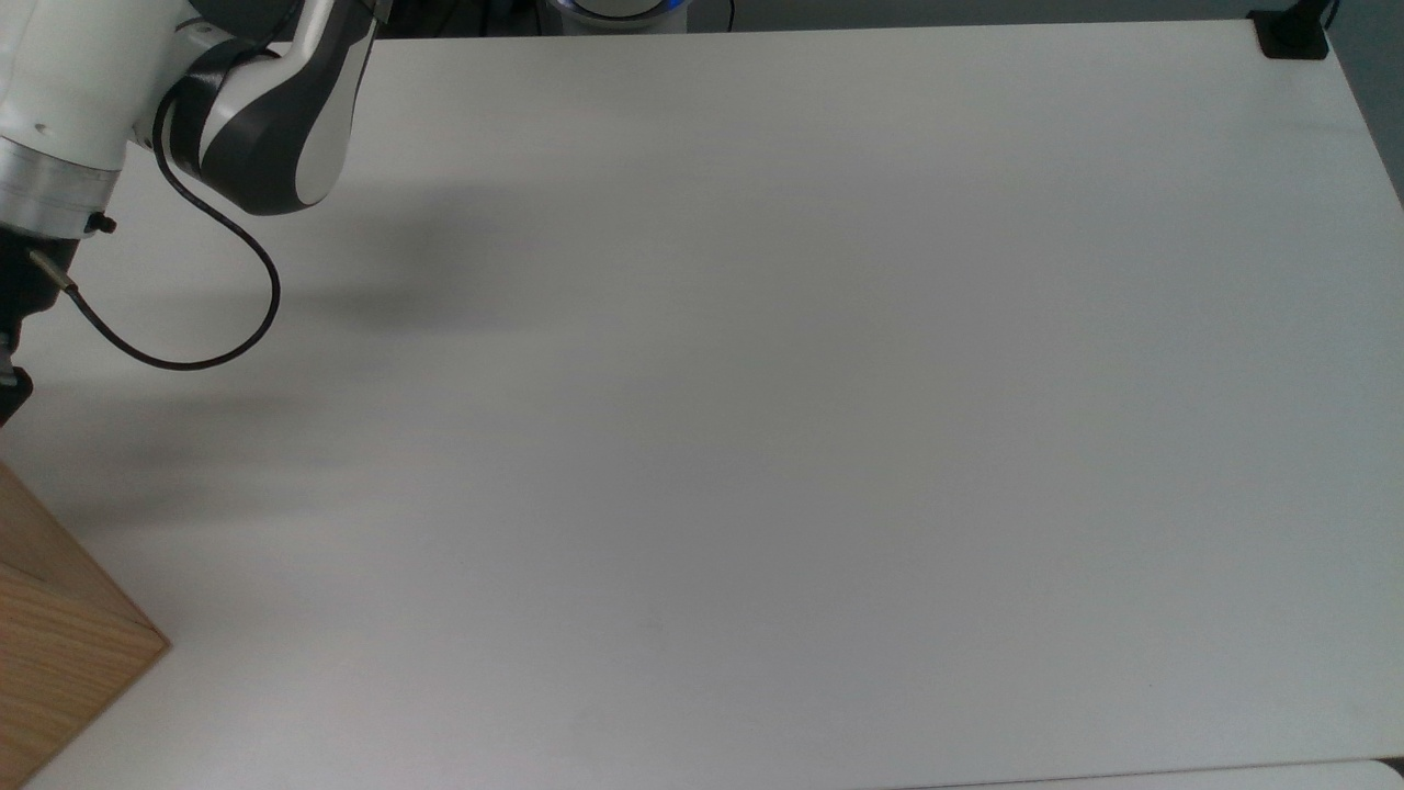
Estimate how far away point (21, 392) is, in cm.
58.4
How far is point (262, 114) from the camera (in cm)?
61.6
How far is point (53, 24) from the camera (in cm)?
53.0
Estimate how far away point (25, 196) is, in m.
0.554
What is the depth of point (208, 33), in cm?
63.0
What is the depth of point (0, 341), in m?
0.587
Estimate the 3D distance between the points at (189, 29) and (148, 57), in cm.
7.0
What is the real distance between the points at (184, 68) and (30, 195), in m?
0.123
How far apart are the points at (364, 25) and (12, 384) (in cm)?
31.1
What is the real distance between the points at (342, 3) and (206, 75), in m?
0.096
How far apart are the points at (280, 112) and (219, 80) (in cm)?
4.3
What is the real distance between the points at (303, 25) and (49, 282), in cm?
22.3
